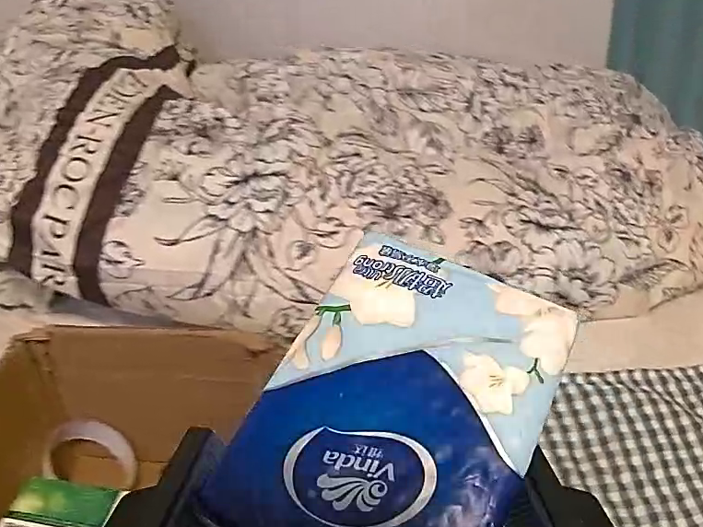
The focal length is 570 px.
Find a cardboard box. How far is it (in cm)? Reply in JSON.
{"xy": [149, 385], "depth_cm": 43.6}
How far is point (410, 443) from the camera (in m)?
0.10
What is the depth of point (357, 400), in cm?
10.0
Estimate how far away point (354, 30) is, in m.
1.20
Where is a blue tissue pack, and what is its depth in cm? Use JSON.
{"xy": [375, 468], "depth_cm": 9.2}
